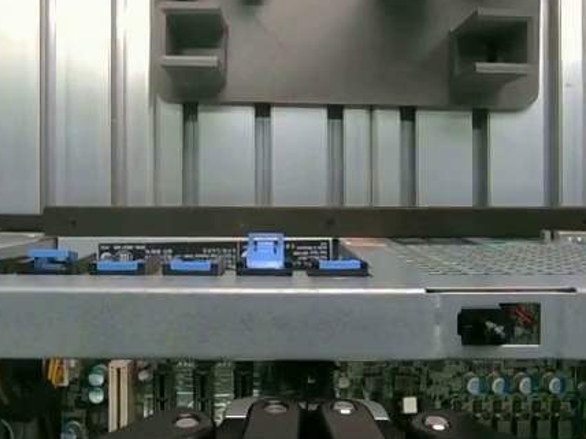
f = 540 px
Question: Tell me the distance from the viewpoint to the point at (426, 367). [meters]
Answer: The depth is 0.28 m.

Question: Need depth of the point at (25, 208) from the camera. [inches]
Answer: 11 in, roughly.

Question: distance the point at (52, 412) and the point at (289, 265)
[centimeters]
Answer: 19 cm or so.

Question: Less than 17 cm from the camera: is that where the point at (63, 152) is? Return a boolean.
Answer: false

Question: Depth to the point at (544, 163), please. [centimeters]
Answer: The depth is 30 cm.

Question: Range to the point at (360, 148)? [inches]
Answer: 12 in, roughly.

